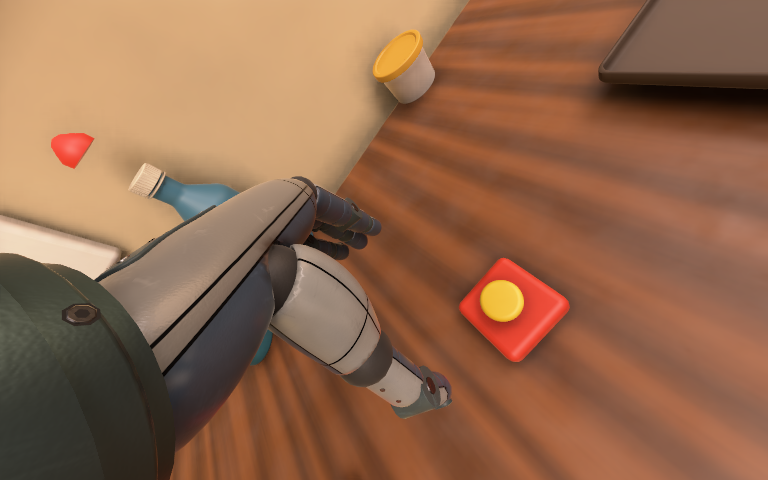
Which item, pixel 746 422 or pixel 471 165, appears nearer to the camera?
pixel 746 422

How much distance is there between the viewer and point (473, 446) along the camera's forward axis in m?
0.189

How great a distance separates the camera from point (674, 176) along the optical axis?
0.180 meters

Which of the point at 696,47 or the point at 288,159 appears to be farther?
the point at 288,159

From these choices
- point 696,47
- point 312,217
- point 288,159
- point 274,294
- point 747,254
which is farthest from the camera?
point 288,159

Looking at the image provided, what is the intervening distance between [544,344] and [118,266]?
0.724 ft

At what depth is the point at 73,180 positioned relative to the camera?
281 mm

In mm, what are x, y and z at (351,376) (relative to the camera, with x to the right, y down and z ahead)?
(-11, 48, 96)

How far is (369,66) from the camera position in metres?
0.400

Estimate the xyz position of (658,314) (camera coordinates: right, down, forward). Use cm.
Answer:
(16.0, 4.4, 16.0)

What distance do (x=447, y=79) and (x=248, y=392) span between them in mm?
483

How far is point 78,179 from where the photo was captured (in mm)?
283

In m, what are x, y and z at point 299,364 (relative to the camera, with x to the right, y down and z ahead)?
(-0.099, 0.145, 0.320)

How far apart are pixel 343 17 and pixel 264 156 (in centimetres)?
20.7

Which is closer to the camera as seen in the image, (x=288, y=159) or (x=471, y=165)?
(x=471, y=165)

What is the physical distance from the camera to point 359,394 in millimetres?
258

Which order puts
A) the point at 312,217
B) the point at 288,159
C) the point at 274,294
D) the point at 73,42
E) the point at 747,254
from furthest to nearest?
the point at 288,159, the point at 73,42, the point at 747,254, the point at 312,217, the point at 274,294

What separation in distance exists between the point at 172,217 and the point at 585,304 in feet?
1.432

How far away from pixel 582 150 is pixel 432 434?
0.252 m

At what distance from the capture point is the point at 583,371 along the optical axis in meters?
0.170

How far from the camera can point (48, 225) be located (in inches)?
11.21

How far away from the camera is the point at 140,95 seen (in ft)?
0.923

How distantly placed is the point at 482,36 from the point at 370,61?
0.153 meters
